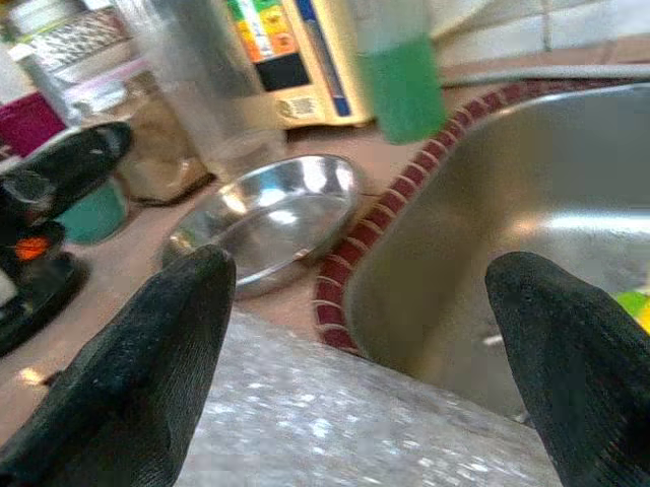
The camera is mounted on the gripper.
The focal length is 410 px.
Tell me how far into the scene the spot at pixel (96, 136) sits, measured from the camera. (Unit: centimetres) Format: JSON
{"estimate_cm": 23.9}
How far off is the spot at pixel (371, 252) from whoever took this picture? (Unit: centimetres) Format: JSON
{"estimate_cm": 27.9}
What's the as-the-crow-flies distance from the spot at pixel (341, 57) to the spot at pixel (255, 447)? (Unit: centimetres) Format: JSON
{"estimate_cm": 30.7}
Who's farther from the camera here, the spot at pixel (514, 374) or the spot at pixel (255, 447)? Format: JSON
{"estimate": "spot at pixel (255, 447)"}
